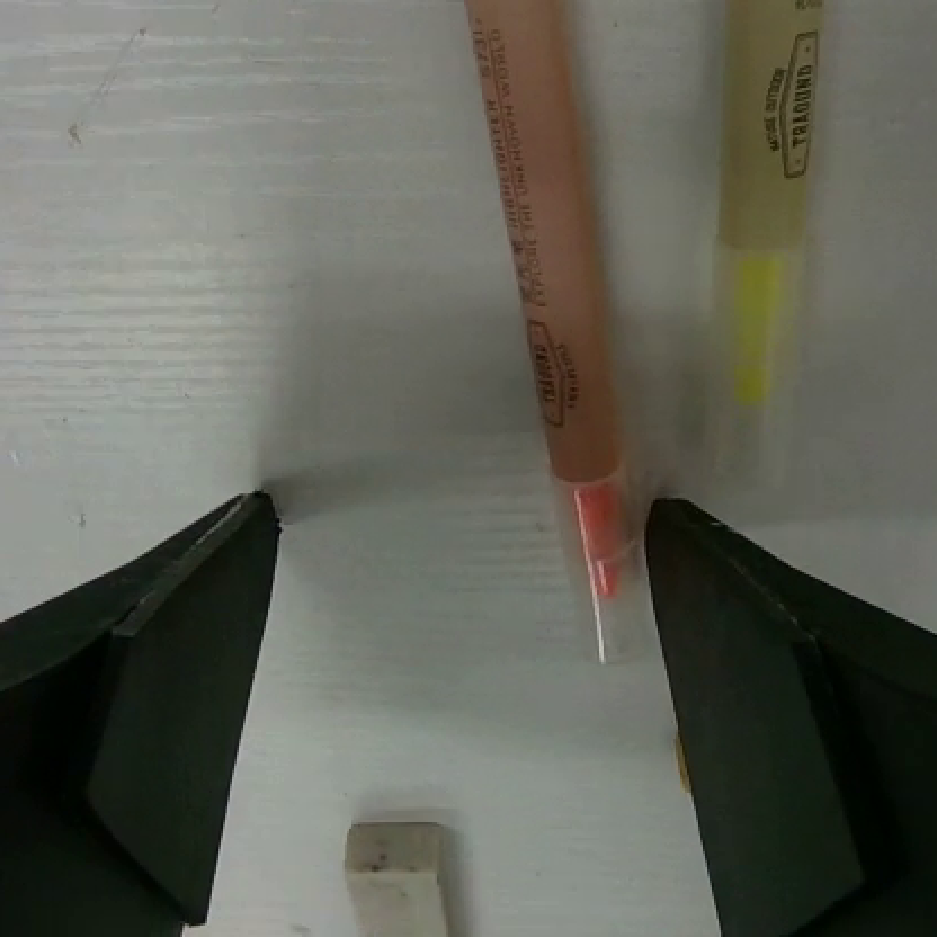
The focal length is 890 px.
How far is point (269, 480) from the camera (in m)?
0.147
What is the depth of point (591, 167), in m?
0.118
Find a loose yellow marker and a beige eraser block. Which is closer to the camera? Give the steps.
Loose yellow marker: at (778, 102), depth ≈ 10.7 cm
Beige eraser block: at (404, 875), depth ≈ 18.5 cm
Compare the depths: 10.7 < 18.5
Closer: loose yellow marker
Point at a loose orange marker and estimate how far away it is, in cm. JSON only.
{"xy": [537, 239], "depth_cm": 12.0}
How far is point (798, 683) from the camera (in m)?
0.083
